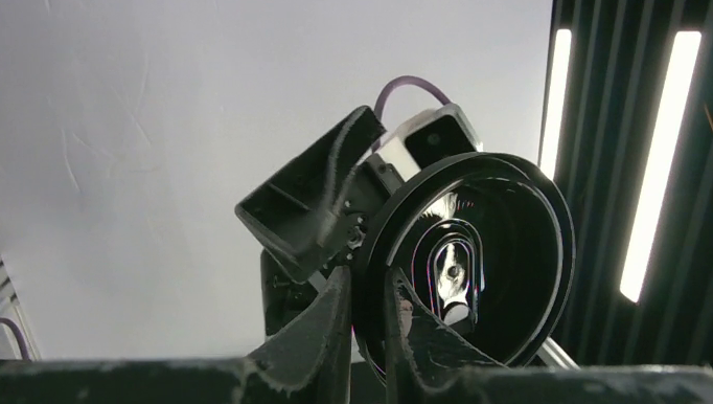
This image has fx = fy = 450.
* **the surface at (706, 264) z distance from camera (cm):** 200.8
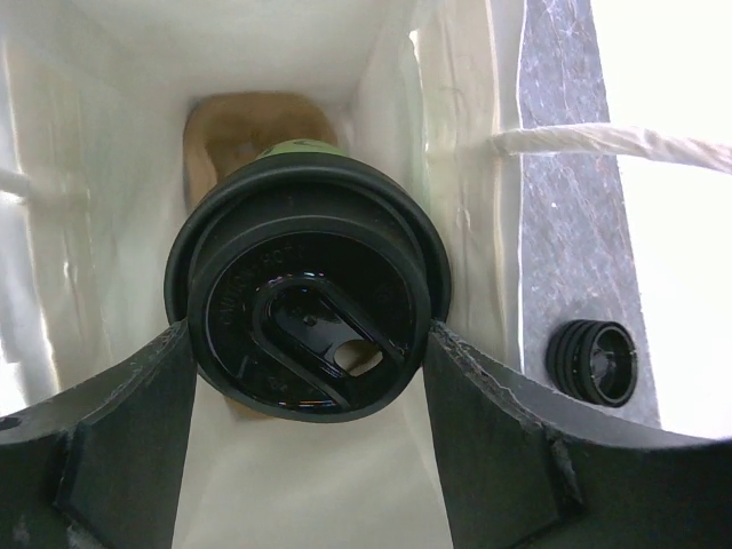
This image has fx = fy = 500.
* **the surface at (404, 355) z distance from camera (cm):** 14.7
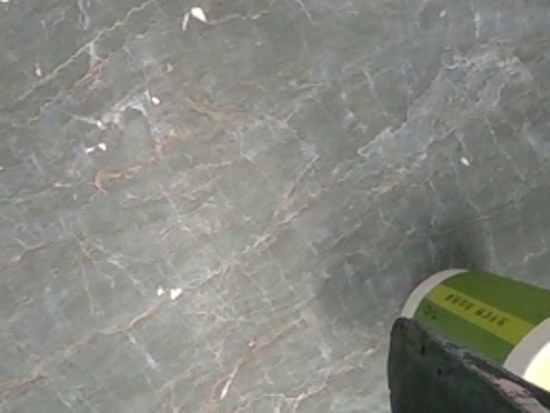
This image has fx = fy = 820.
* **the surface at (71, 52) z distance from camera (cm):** 35.1
